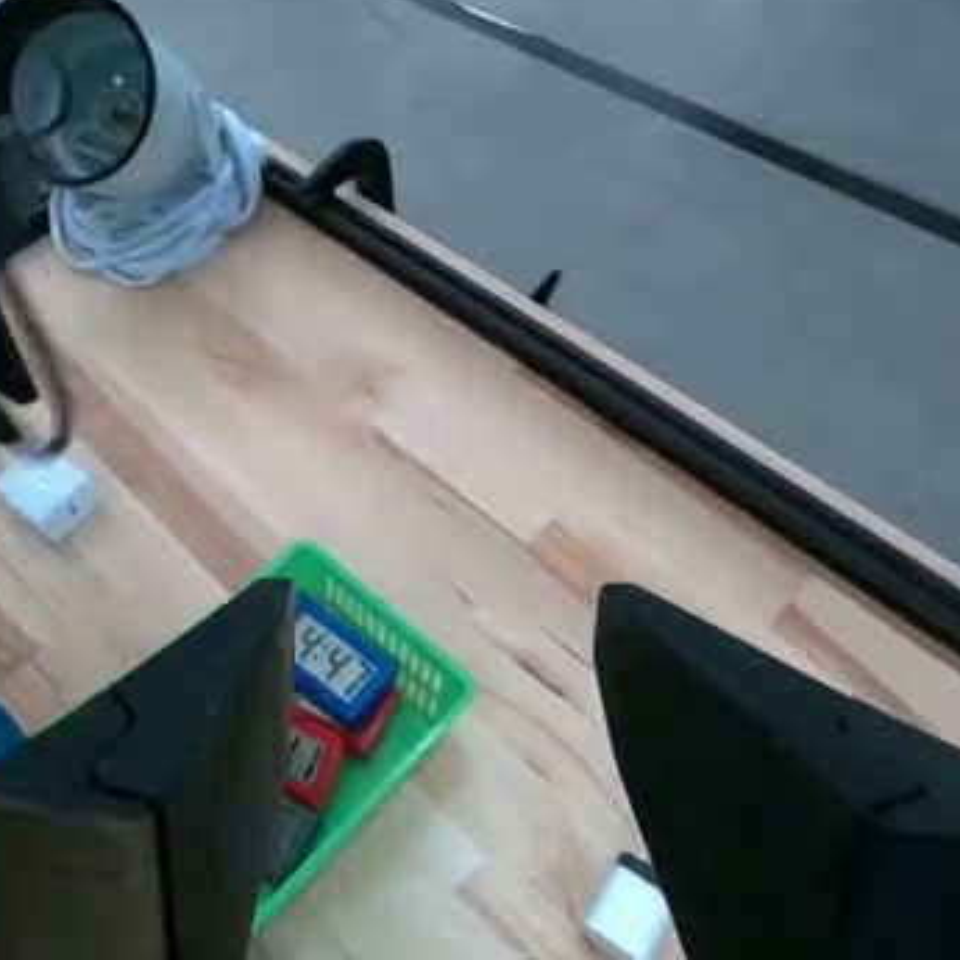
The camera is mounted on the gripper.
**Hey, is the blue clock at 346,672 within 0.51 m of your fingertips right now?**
Yep.

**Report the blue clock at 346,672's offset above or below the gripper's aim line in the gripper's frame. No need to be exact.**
7 in down.

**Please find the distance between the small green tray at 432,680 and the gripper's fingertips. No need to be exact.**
About 12 in.

